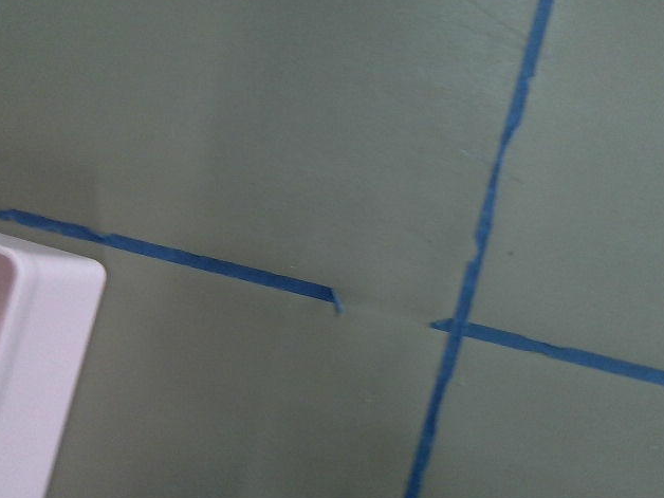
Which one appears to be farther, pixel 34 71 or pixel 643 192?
pixel 34 71

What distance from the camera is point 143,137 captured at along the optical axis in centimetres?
35.7

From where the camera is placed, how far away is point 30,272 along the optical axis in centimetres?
25.8

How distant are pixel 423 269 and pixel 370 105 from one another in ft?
0.40

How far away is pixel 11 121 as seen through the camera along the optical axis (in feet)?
1.20

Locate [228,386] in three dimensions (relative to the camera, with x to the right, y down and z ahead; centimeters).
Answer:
(-7.4, 9.8, 34.9)

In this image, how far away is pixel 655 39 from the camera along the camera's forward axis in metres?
0.33

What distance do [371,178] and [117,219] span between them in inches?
7.35

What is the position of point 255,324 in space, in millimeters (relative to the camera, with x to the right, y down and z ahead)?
(-55, 54, 349)

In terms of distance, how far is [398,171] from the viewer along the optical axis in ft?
1.13

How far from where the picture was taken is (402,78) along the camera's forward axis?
1.131 feet

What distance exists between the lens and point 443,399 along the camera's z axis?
1.108 feet

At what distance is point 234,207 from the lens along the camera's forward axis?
351 millimetres

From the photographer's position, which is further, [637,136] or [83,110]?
[83,110]

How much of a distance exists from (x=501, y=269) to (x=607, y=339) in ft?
0.28

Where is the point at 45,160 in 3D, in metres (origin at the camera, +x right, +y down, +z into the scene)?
(-0.212, -0.066, 0.362)

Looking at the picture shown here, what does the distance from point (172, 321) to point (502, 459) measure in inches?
9.84

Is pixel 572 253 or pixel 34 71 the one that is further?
pixel 34 71

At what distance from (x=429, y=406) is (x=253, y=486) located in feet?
0.45

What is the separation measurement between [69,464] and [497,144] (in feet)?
1.26

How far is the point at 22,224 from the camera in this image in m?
0.36
